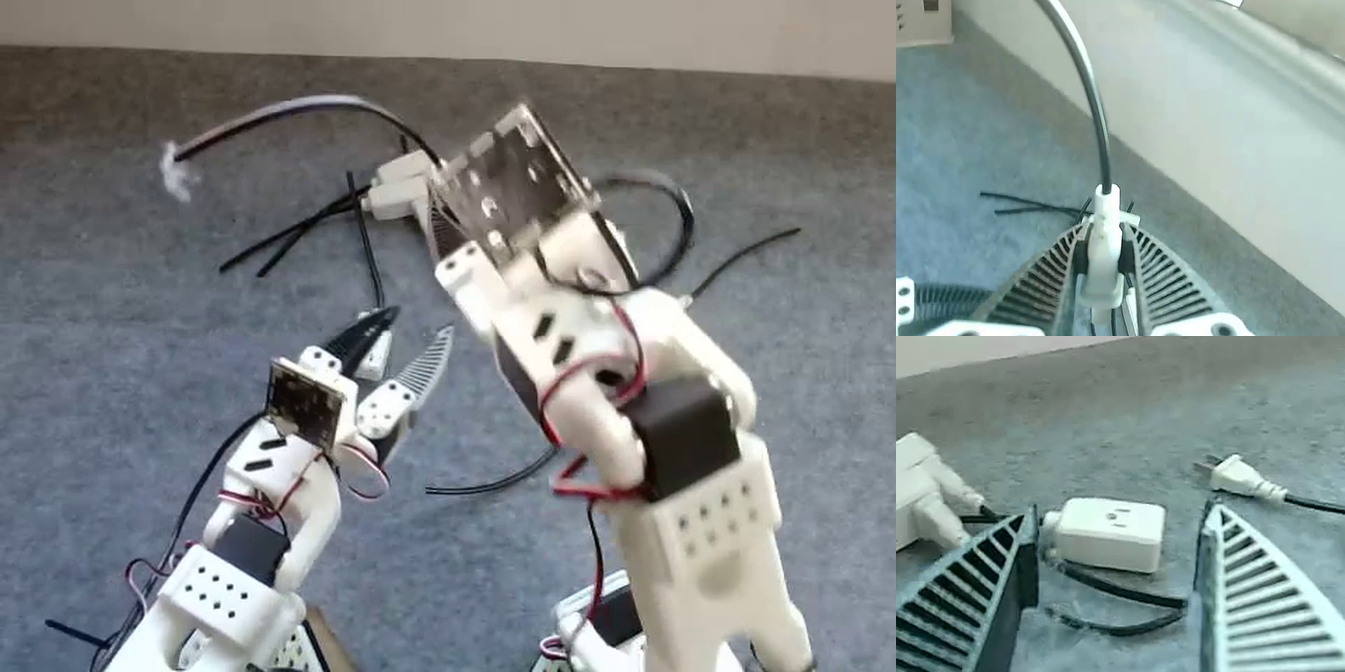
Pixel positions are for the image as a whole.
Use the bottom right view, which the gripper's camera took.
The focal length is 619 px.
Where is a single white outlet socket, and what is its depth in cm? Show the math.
Pixel: (1108, 529)
Endpoints: (1099, 567), (1107, 499)
Span in pixels = √((1107 - 1099)² + (567 - 499)²) = 68 px
True span ≈ 3.5 cm
Distance from the camera = focal length × true span / span in pixels = 619 × 3.5 / 68 = 31.9 cm
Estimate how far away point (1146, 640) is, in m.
0.261
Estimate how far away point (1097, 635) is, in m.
0.265
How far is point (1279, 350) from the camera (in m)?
0.510
